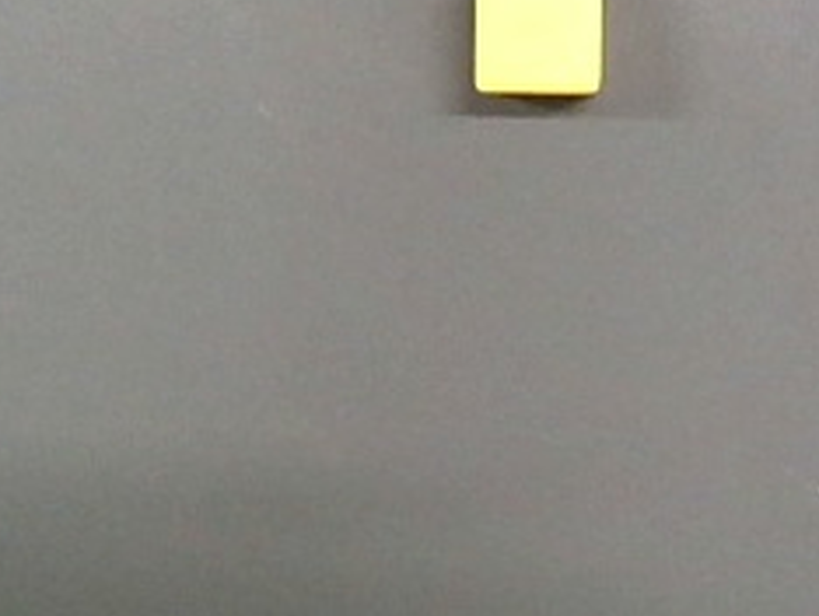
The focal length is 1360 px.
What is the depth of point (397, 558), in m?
0.619
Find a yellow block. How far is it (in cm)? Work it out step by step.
Pixel: (540, 15)
Edge pixels: (477, 31), (600, 31)
Size in pixels = 600 − 477 = 123 px
Real size ≈ 4.9 cm
Distance = focal length × real size ÷ size in pixels = 1360 × 4.9 ÷ 123 = 54.2 cm
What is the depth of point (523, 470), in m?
0.614
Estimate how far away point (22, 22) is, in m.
0.599
